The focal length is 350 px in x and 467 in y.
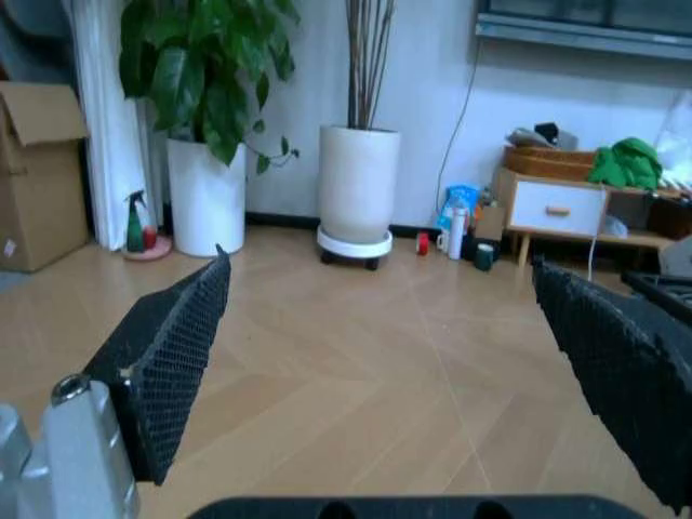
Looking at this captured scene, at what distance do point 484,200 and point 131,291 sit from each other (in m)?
1.88

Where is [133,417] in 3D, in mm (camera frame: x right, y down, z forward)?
(-43, 24, 71)

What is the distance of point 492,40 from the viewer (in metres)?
1.99

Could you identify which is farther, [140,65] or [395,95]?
[395,95]

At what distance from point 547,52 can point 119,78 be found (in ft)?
7.43

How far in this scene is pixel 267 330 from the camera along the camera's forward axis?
1238mm

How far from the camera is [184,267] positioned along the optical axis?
1.60 m

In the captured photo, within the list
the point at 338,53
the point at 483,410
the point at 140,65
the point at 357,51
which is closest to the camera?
the point at 483,410

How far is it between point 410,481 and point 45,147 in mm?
1699

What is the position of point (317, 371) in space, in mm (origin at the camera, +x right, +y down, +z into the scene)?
(-83, 255, 1083)

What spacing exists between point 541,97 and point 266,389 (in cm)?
202.7

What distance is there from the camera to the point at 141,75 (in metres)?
1.45

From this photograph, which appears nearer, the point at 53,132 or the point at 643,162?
the point at 53,132

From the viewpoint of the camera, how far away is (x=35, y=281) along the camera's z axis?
1370 millimetres

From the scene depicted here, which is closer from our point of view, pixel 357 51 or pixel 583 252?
pixel 357 51

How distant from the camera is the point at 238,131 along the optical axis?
1.51 metres

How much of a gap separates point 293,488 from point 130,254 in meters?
1.30

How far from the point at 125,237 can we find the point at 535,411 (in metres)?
1.80

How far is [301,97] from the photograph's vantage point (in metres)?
2.04

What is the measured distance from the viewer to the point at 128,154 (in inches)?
64.08

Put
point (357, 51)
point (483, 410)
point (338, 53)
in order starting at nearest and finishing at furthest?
point (483, 410) → point (357, 51) → point (338, 53)

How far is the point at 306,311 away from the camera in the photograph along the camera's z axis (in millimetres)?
1367

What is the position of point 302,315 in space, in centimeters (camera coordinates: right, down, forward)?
(-16.0, 15.4, 134.3)
